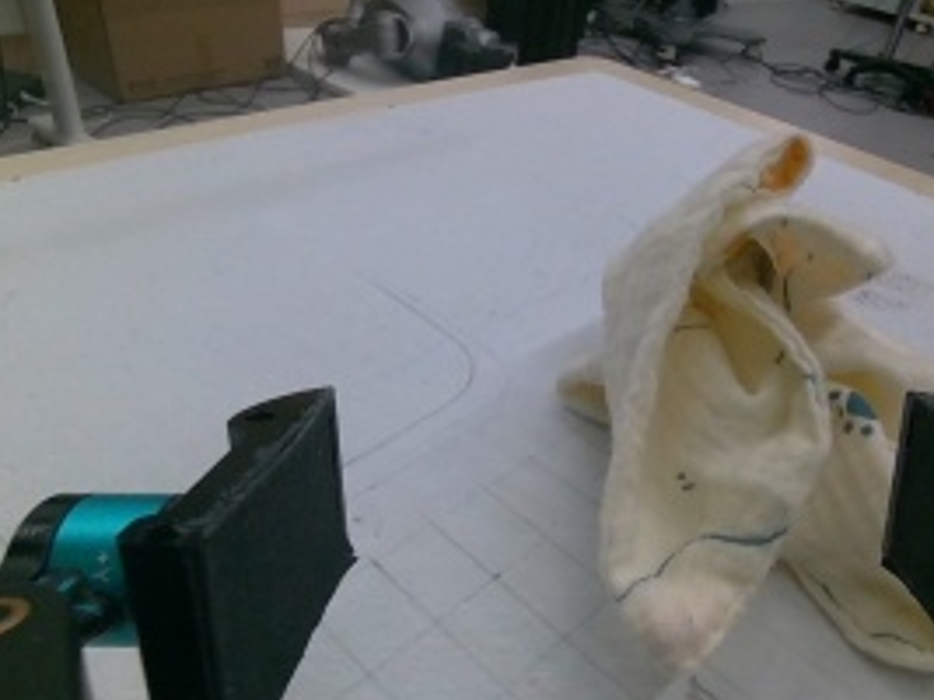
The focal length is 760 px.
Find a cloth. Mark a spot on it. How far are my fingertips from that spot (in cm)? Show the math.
Where the fingertips would meet: pixel (607, 449), depth ≈ 11.4 cm
Cloth: pixel (729, 435), depth ≈ 18.3 cm
Ahead = object depth − fingertip depth = 18.3 − 11.4 = 6.9 cm
Right of the fingertips ≈ 3.5 cm
Down from the fingertips ≈ 0.1 cm
Straight-line distance = √(ahead² + right² + down²) = √(6.9² + 3.5² + 0.1²) = 7.7 cm
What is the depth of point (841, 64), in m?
3.40
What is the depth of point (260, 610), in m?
0.07
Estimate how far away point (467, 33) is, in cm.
237.2
